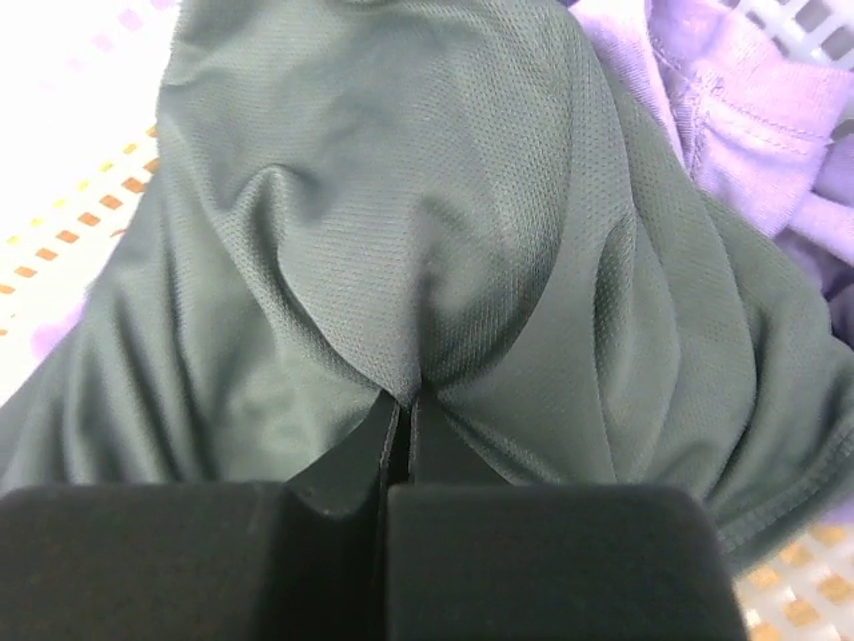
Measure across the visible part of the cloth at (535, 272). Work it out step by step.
True size ≈ 20.3 cm
Endpoints: (128, 229), (823, 303)
Size in pixels = √((823 - 128)² + (303 - 229)²) = 699 px
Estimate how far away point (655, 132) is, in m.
0.126
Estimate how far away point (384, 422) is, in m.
0.110
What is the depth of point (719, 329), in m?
0.135
